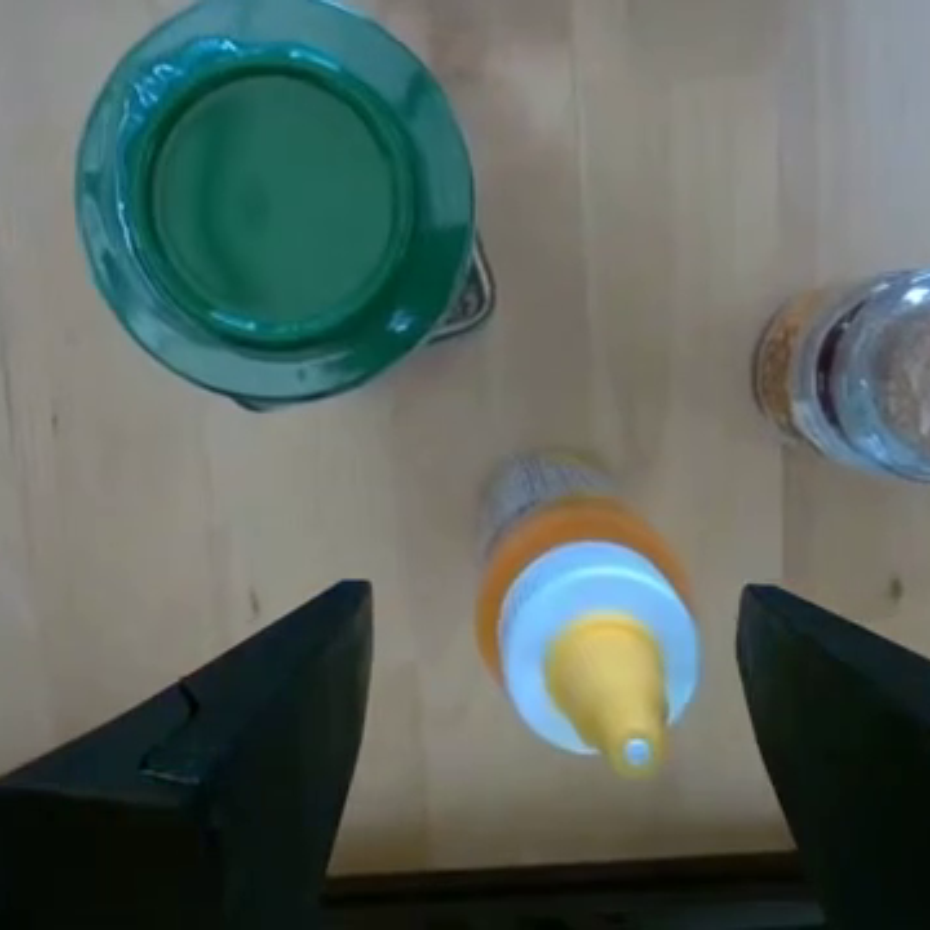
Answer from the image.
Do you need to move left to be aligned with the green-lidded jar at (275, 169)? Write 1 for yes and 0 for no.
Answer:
1
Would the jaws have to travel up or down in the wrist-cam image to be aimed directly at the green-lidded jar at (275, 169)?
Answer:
Camera frame says up.
